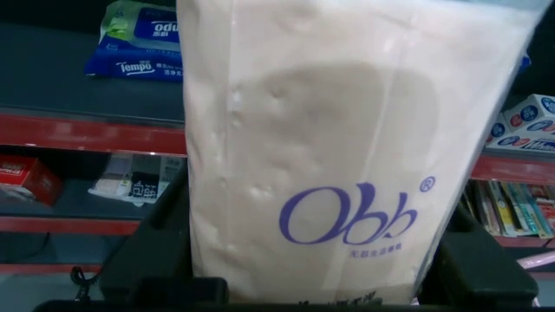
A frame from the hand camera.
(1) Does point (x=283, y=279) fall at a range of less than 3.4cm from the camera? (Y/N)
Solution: N
